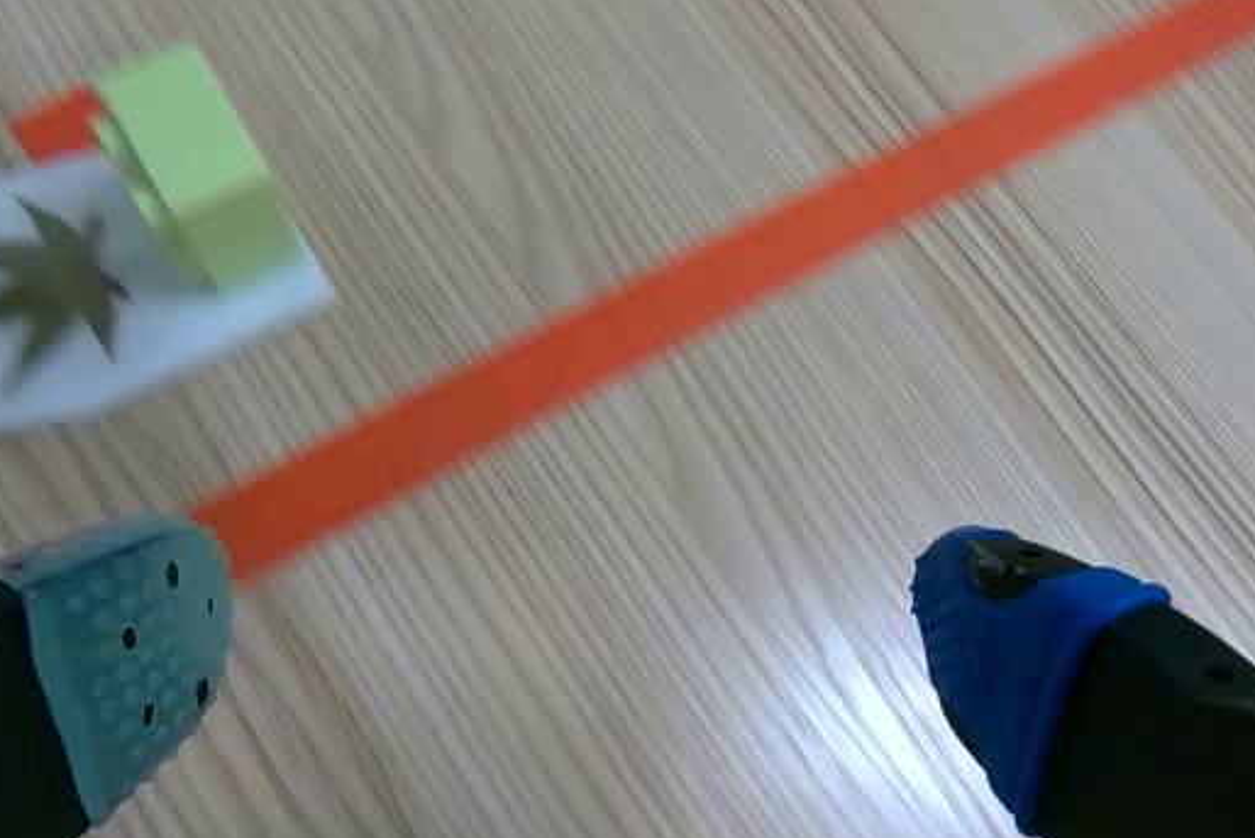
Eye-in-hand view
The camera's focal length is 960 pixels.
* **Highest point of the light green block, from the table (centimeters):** 3.6
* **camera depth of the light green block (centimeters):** 17.7
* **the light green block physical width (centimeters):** 2.5
